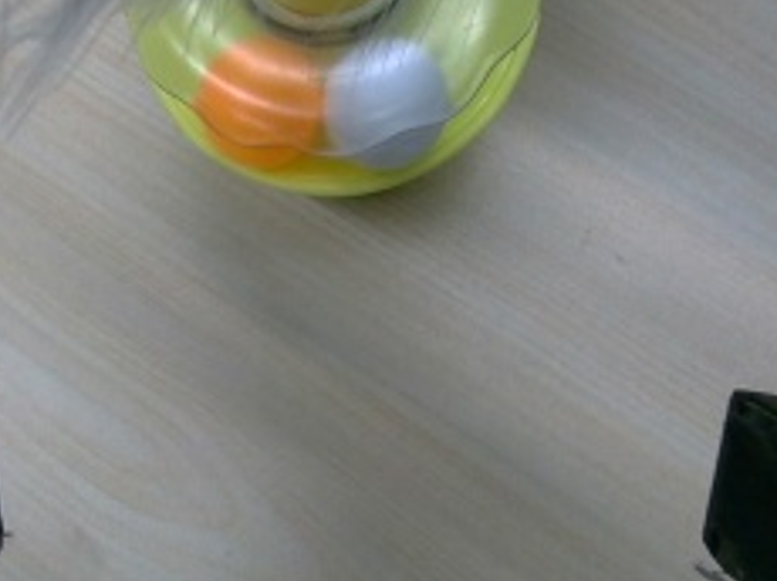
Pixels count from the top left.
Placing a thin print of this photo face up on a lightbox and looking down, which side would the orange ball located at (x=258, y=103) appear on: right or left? Left.
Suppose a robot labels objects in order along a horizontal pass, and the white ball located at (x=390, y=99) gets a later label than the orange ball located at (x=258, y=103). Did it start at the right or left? Left.
